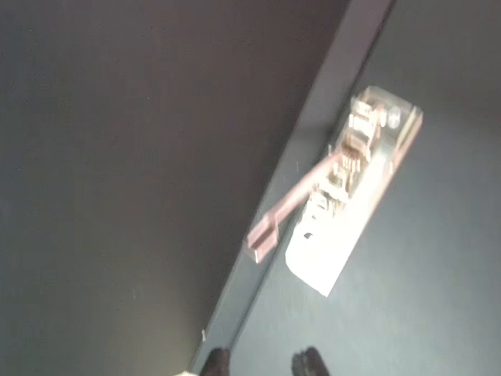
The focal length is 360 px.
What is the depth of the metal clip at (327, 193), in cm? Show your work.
Actual size: about 10.1 cm
Edge pixels: (288, 265), (384, 91)
Size in the image = sqrt((384 - 288)^2 + (265 - 91)^2) = 199 px
Depth = focal length * actual size / size in the image = 360 * 10.1 / 199 = 18.3 cm
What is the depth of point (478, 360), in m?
0.167
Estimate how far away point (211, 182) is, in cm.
16.3
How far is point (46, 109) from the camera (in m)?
0.110
